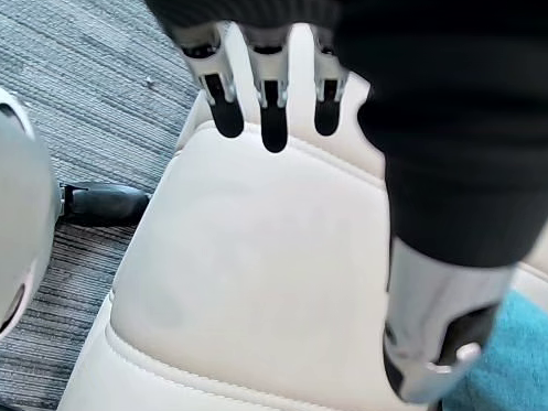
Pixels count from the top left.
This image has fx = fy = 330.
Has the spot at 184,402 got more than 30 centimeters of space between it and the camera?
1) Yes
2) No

2)

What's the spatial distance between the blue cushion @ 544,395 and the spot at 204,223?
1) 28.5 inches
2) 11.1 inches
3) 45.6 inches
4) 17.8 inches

2)

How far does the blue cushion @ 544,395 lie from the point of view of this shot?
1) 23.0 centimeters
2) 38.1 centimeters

1)

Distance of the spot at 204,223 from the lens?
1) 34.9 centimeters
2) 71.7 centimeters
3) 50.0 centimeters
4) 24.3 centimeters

4)

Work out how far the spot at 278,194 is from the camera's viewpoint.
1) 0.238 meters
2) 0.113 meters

1)

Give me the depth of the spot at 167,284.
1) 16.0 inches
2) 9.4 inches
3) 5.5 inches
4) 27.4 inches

2)

